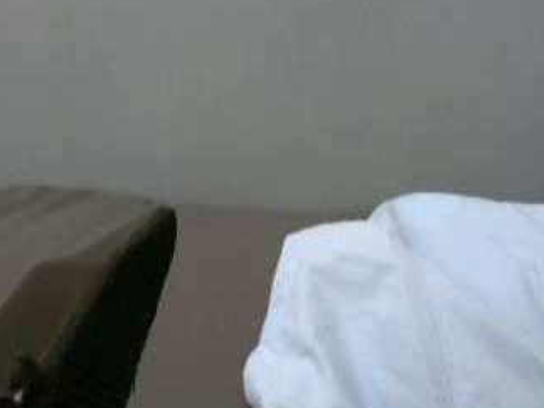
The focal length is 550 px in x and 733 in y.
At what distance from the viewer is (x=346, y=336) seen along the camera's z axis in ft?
1.49

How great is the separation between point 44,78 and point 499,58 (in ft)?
2.11

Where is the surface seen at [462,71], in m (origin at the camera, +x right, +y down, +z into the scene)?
(0.258, -0.134, 0.723)

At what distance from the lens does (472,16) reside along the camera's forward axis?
2.309ft

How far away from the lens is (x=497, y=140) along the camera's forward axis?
2.411 ft

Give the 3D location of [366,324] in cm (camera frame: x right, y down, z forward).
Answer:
(8.0, 7.6, 45.5)

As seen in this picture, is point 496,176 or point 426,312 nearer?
point 426,312

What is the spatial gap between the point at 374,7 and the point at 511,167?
0.25 metres

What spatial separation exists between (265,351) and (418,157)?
15.15 inches

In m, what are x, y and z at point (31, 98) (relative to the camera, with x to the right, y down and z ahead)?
(-0.347, -0.114, 0.860)

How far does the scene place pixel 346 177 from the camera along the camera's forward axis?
791 millimetres

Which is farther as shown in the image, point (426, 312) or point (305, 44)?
point (305, 44)

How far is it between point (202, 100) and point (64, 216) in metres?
0.22

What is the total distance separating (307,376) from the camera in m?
0.45

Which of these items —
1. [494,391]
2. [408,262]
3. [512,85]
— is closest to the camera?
[494,391]

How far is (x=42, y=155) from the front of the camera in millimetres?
881

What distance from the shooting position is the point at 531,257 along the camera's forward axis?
17.59 inches

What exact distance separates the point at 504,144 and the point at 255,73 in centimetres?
35.5

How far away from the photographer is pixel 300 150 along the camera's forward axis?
0.80 meters

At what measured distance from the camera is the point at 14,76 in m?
0.86

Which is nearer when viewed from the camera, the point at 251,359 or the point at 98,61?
the point at 251,359

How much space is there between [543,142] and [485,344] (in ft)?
1.29

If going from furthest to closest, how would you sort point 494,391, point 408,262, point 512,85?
point 512,85 > point 408,262 > point 494,391
